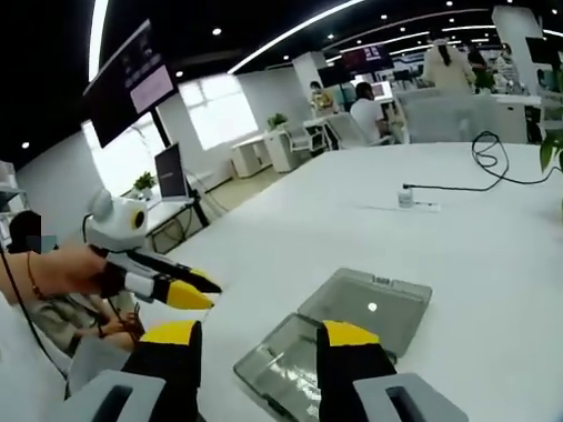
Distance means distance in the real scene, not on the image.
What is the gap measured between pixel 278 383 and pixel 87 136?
17.686 feet

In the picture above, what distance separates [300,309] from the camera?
12.44 inches

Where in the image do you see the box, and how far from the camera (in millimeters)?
(294, 361), 274 millimeters

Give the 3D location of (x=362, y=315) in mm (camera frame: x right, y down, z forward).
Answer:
(113, 140, 283)

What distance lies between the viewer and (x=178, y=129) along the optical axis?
4.649 m

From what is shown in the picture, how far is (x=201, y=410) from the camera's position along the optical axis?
22.3 centimetres

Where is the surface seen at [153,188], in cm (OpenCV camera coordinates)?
(-193.9, -36.2, 319.8)

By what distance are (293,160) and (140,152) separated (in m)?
3.154

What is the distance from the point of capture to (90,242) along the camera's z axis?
0.218m

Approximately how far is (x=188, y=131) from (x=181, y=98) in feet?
2.796

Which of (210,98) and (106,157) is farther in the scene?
(210,98)

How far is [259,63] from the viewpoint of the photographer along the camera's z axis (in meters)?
5.326

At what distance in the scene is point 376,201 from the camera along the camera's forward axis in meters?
0.607

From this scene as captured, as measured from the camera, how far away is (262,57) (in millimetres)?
5010

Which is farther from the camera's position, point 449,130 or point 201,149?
point 201,149

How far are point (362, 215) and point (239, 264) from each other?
0.332 metres

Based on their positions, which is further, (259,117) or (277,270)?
(259,117)

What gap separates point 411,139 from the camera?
156.3 cm
